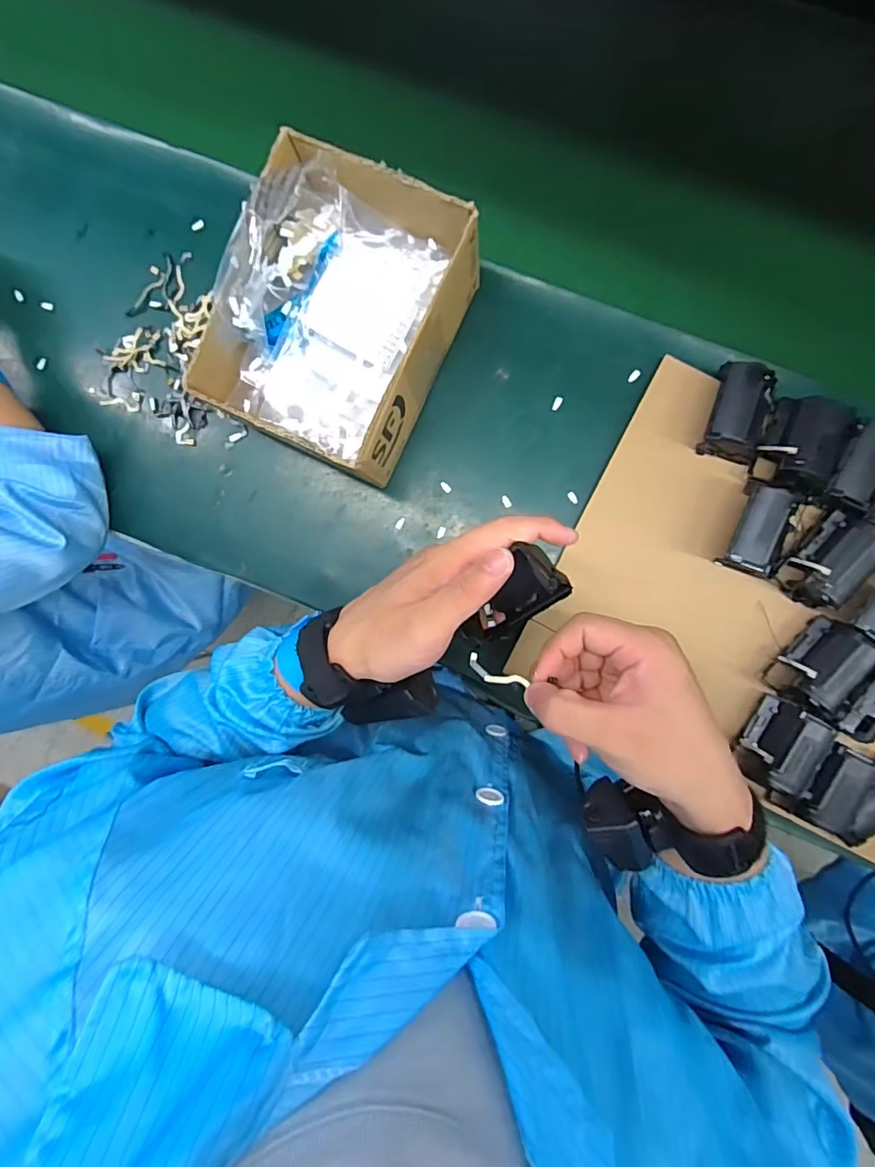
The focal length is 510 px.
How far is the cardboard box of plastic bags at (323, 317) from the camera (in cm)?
40.4
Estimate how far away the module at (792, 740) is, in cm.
41.0
